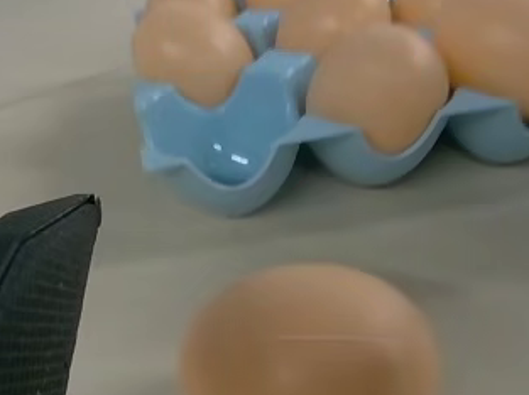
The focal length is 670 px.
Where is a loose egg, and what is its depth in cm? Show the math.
Pixel: (311, 367)
Opposite edges: (181, 372), (440, 372)
Size in pixels = 440 - 181 = 259 px
Real size ≈ 5.0 cm
Depth = focal length · real size / size in pixels = 670 · 5.0 / 259 = 12.9 cm
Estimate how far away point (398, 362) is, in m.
0.121
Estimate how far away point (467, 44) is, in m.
0.206
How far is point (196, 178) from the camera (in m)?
0.201
